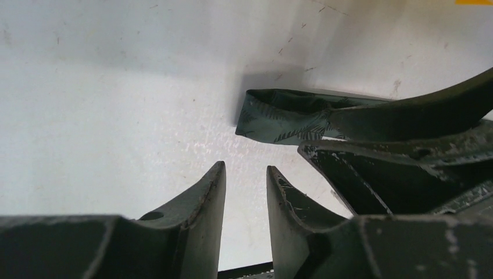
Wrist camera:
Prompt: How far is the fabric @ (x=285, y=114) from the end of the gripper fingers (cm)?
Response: It measures 7.5 cm.

